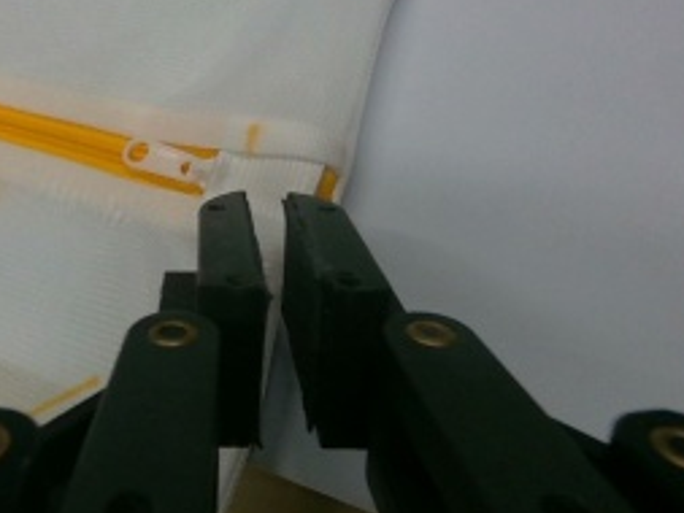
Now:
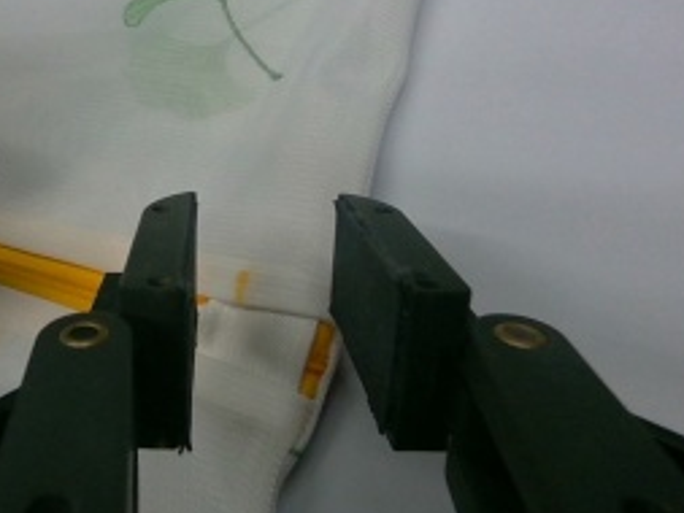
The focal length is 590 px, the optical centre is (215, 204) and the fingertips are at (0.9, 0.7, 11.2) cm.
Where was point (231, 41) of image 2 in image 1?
out of view
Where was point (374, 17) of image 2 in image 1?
out of view
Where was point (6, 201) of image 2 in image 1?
[12, 64]
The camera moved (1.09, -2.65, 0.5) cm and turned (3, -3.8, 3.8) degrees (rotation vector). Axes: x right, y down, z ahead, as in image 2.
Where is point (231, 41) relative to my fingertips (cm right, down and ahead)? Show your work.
Match in image 1: out of view, so can't triangulate
Depth by eye ≈ 16.8 cm
Right of the camera = (x - centre x) × depth / focal length = (231 - 215) × 16.8 / 590 = 0.5 cm
Down from the camera = (y - centre y) × depth / focal length = (41 - 204) × 16.8 / 590 = -4.6 cm
From the fingertips = (right, down, depth) - fingertips = (0.5, -4.6, 16.8) - (0.9, 0.7, 11.2) = (-0.4, -5.3, 5.6) cm
Would closing now pinch that exact spot? no
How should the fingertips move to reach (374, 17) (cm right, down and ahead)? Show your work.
Match in image 1: out of view, so can't triangulate
Depth by eye ≈ 15.8 cm
Right of the camera = (x - centre x) × depth / focal length = (374 - 215) × 15.8 / 590 = 4.3 cm
Down from the camera = (y - centre y) × depth / focal length = (17 - 204) × 15.8 / 590 = -5.0 cm
From the fingertips = (right, down, depth) - fingertips = (4.3, -5.0, 15.8) - (0.9, 0.7, 11.2) = (3.4, -5.7, 4.6) cm
Would closing now pinch that exact spot? no
